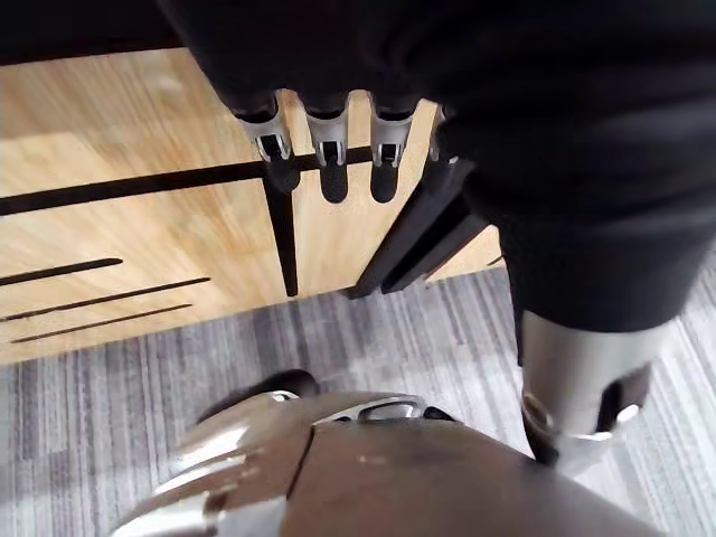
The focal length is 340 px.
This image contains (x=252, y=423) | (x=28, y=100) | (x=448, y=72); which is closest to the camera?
(x=448, y=72)

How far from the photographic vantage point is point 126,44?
4.61 inches

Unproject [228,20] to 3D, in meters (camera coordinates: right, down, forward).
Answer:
(-0.026, -0.049, 0.064)

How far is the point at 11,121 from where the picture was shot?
0.422ft

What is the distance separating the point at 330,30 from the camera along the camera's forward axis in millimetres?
62

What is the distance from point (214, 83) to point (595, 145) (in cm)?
8.3

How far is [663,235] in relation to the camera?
0.046m

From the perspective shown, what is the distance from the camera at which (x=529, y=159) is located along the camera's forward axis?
0.048m

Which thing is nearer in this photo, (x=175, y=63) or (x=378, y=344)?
(x=175, y=63)

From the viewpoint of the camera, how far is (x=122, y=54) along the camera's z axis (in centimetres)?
12.0

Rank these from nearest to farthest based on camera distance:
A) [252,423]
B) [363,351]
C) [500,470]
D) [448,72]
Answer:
[448,72]
[500,470]
[252,423]
[363,351]

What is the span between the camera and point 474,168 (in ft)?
0.191

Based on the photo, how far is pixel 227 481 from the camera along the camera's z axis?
8.7 cm

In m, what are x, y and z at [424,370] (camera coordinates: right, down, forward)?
(0.120, 0.199, 0.725)

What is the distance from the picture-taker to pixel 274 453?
0.099 m

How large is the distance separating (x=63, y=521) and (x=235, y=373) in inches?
13.90

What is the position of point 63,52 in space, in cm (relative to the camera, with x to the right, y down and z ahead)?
(-10.4, -7.7, 11.3)

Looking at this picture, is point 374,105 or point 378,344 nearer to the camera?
point 374,105

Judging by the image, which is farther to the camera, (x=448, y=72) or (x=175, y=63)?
(x=175, y=63)

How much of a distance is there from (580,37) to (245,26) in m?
0.058

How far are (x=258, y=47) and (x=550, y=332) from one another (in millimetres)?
79

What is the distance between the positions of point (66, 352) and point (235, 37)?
716 millimetres

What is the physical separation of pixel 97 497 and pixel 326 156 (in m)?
0.749
